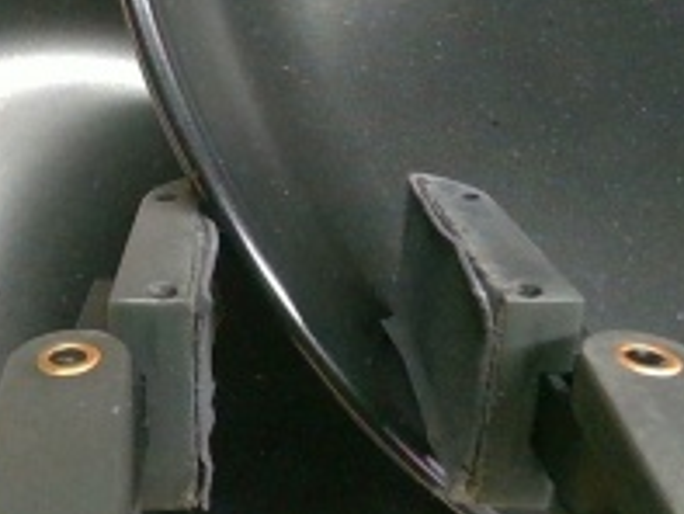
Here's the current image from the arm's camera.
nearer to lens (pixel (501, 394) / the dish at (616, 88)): pixel (501, 394)
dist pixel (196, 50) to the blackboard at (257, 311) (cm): Not in the image
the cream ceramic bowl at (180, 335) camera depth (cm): Not visible
